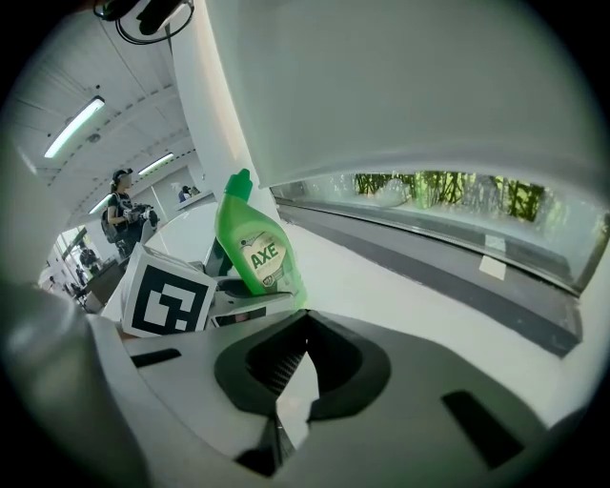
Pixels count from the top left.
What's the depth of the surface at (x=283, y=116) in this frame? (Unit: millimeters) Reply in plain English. The surface at (x=283, y=116) appears at a camera distance of 164 millimetres.
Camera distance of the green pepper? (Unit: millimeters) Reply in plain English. I don't see the green pepper anywhere in the frame.
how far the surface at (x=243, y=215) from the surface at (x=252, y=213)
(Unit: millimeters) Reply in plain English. From the surface at (x=243, y=215) to the surface at (x=252, y=213) it is 11 millimetres.
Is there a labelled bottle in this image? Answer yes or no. yes
